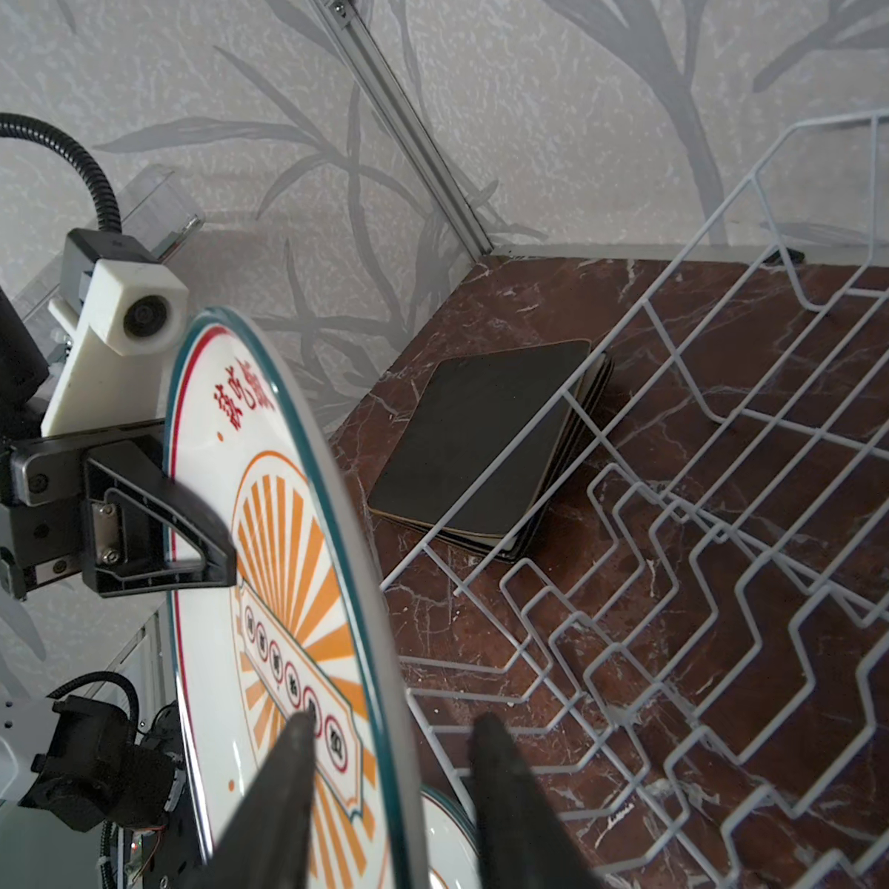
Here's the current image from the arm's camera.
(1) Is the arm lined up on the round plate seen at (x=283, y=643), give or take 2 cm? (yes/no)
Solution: No
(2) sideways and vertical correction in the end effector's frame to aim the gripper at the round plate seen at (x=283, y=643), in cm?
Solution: It's 3 cm left and 4 cm down in the gripper's frame.
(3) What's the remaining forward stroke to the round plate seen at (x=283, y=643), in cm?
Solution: About 6 cm along the axis.
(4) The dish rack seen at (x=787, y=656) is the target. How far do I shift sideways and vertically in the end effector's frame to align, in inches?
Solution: To center the dish rack seen at (x=787, y=656) on the tool axis, the gripper moves 9 in right and 5 in down.
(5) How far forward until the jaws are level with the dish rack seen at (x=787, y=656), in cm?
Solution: 14 cm along the approach axis.
